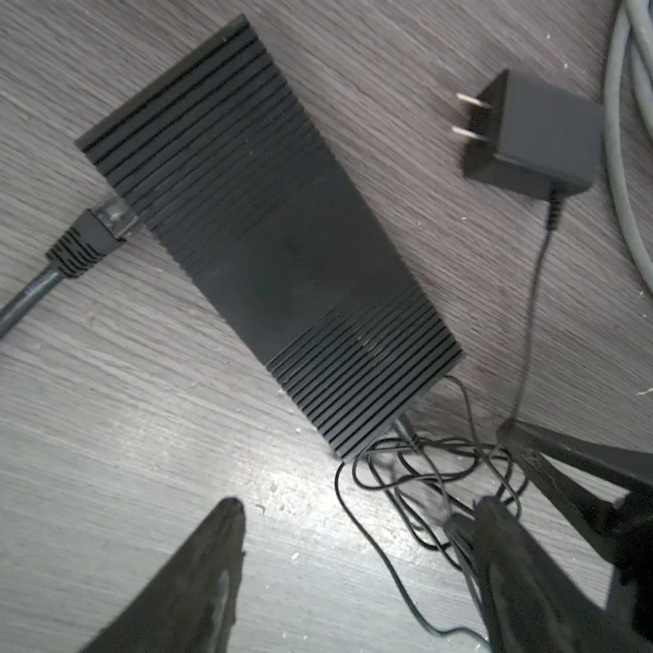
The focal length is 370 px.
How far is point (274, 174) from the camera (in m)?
0.13
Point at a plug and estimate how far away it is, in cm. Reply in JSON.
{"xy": [533, 134], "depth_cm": 14.7}
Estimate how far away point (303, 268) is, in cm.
13.4
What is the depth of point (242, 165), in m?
0.12
